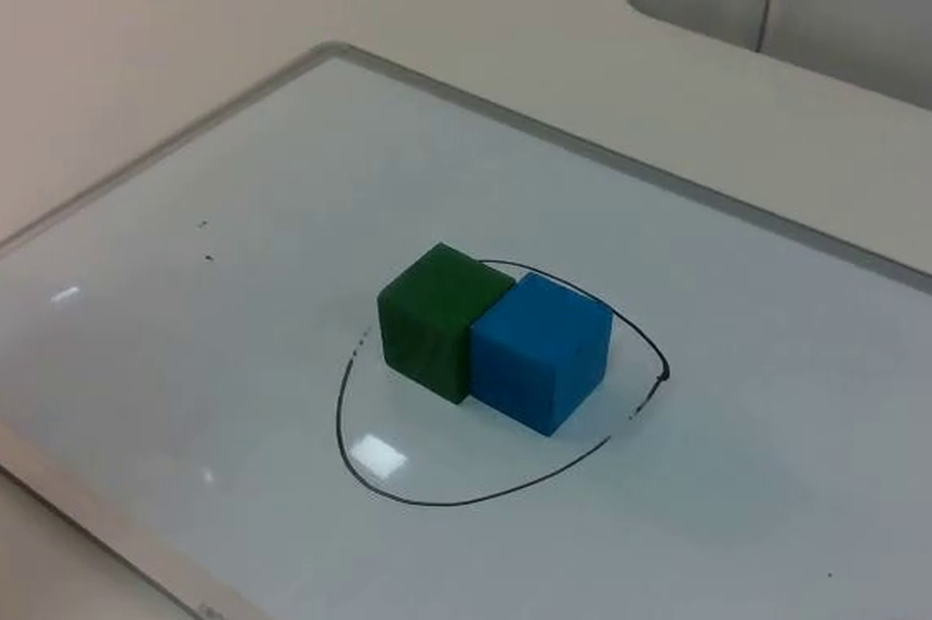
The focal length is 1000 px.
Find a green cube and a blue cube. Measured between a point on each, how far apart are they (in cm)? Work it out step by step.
Green cube: at (431, 305), depth ~ 48.0 cm
Blue cube: at (541, 342), depth ~ 46.4 cm
Gap across the image ~ 5.5 cm
Depth gap = 48.0 - 46.4 = 1.6 cm
Straight-line distance = sqrt(gap across the image**2 + depth gap**2) = sqrt(5.5**2 + 1.6**2) = 5.7 cm
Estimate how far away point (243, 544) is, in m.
0.452
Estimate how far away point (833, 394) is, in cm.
51.3
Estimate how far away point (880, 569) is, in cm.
44.3
